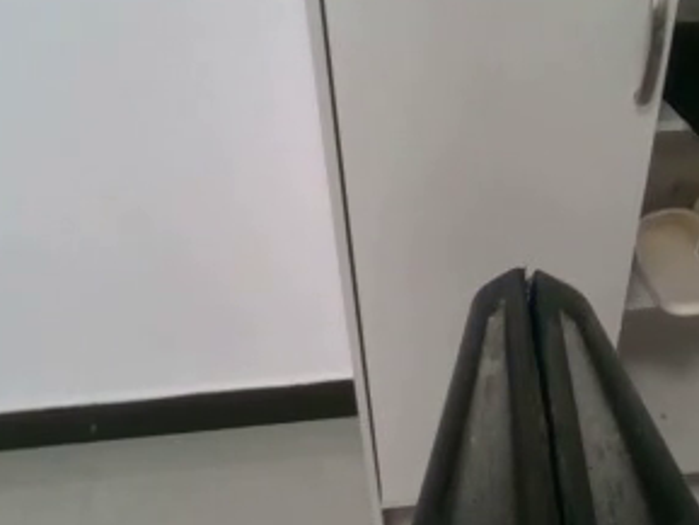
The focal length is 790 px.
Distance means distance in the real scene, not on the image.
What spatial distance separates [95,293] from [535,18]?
2.504ft

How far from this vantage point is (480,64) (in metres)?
0.626

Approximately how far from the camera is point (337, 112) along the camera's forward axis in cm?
63.4

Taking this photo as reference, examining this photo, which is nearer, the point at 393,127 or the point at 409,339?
the point at 393,127

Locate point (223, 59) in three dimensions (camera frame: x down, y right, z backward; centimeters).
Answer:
(-22.9, -13.9, -95.1)

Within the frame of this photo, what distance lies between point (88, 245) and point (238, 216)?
0.658 ft

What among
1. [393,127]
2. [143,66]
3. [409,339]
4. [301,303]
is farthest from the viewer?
[301,303]

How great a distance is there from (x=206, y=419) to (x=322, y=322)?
26.3 centimetres

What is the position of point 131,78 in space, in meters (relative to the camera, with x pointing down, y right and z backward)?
(-0.207, -0.243, -0.965)

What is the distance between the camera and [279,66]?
95.6cm

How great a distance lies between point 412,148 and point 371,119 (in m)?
0.044

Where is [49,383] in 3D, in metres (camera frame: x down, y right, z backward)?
(0.185, -0.446, -1.248)

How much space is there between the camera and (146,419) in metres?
1.280

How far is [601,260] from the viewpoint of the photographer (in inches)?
29.68

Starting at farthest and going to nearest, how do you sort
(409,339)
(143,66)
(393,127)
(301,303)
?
(301,303)
(143,66)
(409,339)
(393,127)

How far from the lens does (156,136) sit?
1008mm

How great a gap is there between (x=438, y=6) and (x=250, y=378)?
785 millimetres

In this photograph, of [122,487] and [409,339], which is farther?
[122,487]

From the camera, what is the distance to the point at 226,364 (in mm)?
1234

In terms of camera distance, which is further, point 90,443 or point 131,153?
point 90,443

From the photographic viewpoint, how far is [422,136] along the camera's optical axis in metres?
0.661

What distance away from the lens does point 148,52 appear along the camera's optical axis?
0.946m

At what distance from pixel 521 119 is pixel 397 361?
290 mm
